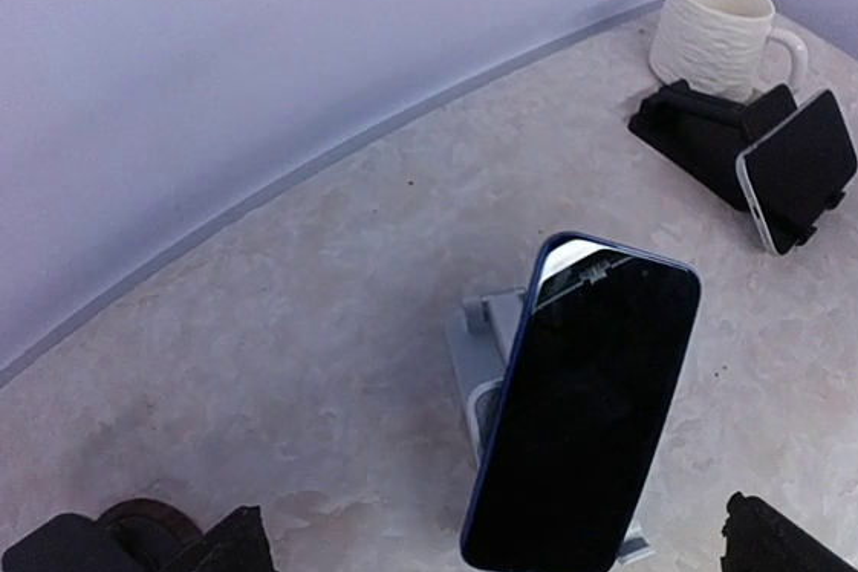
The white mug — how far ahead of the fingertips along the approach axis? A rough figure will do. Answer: Roughly 13 inches.
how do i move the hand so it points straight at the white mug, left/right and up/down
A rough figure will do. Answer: You'd go 7 inches right and 4 inches up.
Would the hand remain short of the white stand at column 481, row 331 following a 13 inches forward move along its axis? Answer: No.
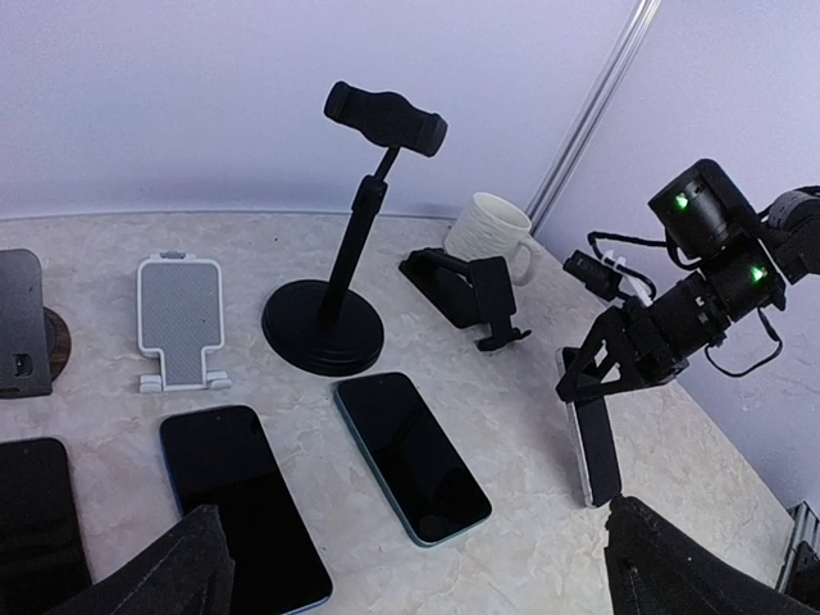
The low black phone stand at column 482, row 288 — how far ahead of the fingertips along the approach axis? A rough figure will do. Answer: Roughly 14 inches.
